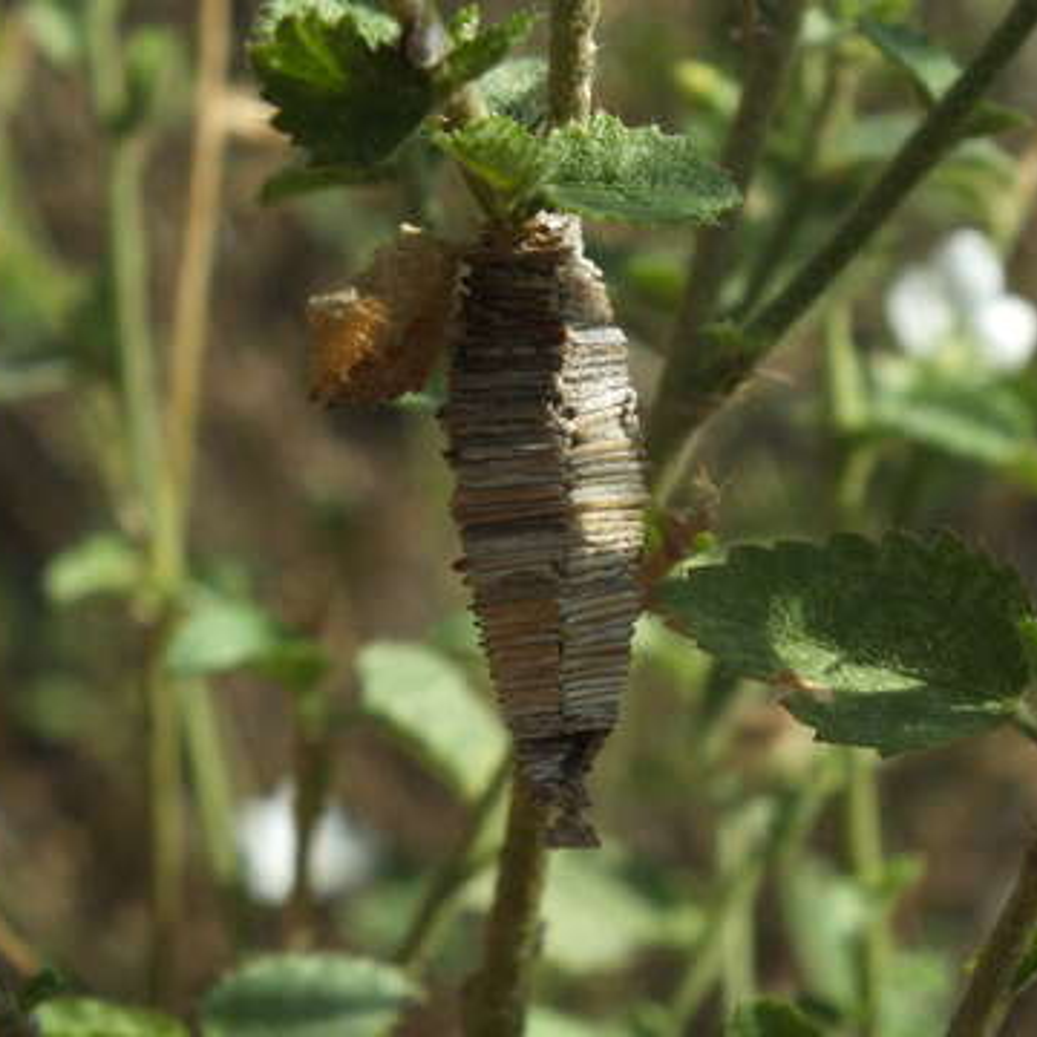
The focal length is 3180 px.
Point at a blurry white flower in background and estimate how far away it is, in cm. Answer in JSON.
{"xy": [963, 306], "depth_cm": 24.5}
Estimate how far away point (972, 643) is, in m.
0.15
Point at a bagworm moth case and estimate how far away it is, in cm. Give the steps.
Location: (545, 499)
Endpoints: (534, 223), (568, 845)
Size in pixels = √((568 - 534)² + (845 - 223)²) = 623 px
Actual size ≈ 3.0 cm
Depth = focal length × actual size / size in pixels = 3180 × 3.0 / 623 = 15.3 cm
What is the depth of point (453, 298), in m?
0.15
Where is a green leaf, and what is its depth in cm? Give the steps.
Location: (865, 635)
Endpoints: (661, 597), (1026, 663)
Size in pixels = √((1026 - 661)² + (663 - 597)²) = 371 px
Actual size ≈ 1.8 cm
Depth = focal length × actual size / size in pixels = 3180 × 1.8 / 371 = 15.4 cm
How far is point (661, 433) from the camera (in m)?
0.17
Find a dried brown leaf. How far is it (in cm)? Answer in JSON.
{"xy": [384, 324], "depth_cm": 15.1}
